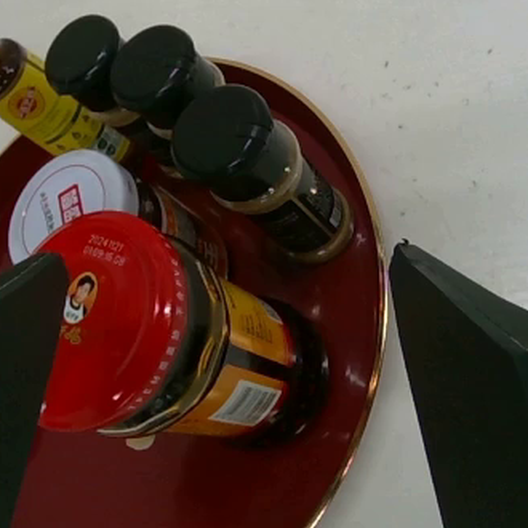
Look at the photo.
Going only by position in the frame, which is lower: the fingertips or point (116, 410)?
point (116, 410)
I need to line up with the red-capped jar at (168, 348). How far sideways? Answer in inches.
left 0.7 inches
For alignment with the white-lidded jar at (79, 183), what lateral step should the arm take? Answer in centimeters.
left 6.5 centimeters
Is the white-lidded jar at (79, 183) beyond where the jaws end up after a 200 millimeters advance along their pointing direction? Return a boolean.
false
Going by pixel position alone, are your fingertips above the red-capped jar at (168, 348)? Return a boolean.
true
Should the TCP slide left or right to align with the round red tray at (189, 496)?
left
